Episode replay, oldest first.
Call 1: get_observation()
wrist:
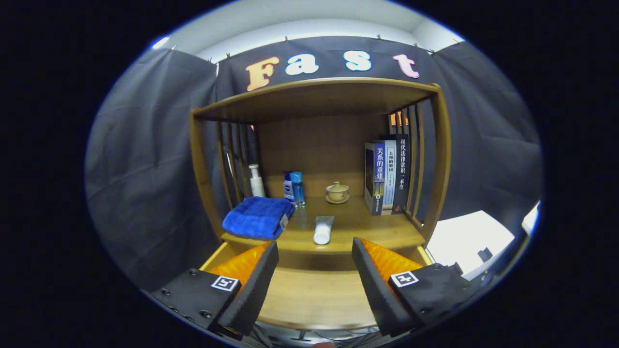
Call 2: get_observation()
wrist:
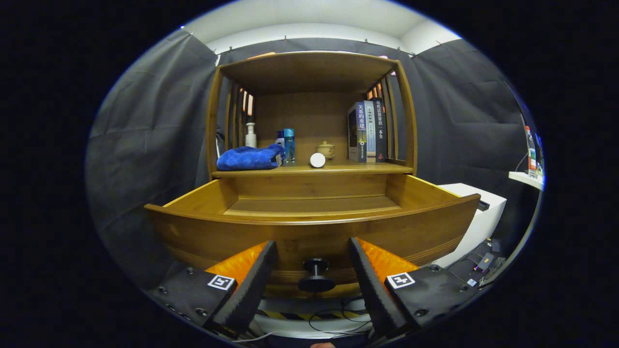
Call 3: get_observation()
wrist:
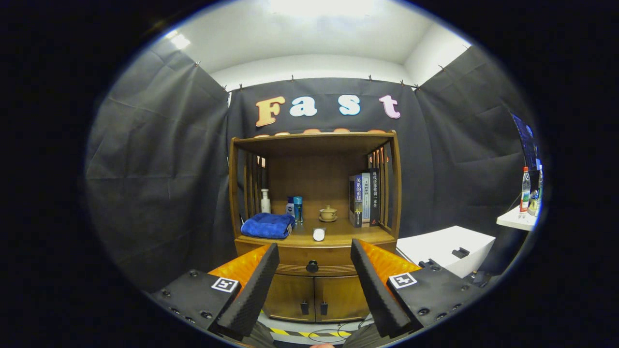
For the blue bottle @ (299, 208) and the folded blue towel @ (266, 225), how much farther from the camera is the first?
Depth difference is 20.2cm.

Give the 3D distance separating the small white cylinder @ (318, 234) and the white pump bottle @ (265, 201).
Roughly 35.3cm.

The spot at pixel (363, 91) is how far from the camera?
About 131.4cm.

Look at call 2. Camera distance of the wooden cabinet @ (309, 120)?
68.3cm or so.

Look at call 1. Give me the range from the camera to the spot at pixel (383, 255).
Estimated at 10.4cm.

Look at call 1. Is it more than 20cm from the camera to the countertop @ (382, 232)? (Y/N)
Y

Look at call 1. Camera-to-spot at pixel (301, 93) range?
29.2cm or so.

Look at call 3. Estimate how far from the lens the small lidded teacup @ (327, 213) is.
Its depth is about 74.1cm.

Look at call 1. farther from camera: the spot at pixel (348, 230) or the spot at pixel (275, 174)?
That would be the spot at pixel (275, 174).

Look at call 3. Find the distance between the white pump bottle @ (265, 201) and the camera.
Maybe 73.5cm.

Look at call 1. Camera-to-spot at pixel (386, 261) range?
About 9.4cm from the camera.

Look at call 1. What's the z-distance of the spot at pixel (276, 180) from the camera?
66.6cm.

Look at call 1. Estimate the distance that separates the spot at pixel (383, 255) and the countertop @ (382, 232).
About 27.4cm apart.

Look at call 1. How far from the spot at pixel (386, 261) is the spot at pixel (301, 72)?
Just about 134.1cm.

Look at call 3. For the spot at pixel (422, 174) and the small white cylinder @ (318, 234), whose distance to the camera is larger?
The spot at pixel (422, 174) is further away.

